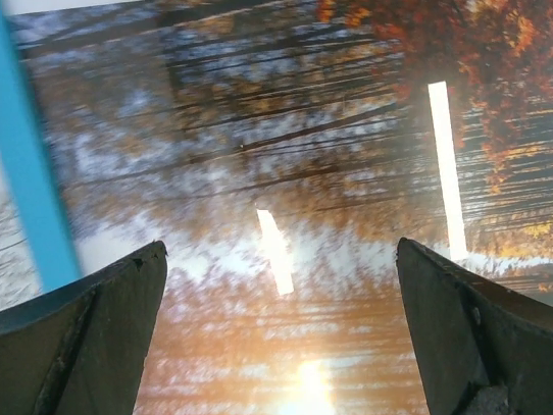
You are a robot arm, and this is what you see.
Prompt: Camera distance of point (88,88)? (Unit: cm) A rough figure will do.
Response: around 18 cm

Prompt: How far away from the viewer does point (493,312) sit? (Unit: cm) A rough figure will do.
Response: around 8 cm

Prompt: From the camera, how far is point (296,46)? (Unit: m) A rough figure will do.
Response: around 0.17 m

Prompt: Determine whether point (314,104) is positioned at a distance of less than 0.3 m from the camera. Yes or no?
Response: yes

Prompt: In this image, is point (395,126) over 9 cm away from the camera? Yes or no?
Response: yes

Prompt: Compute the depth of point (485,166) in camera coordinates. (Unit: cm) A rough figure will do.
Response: around 18 cm

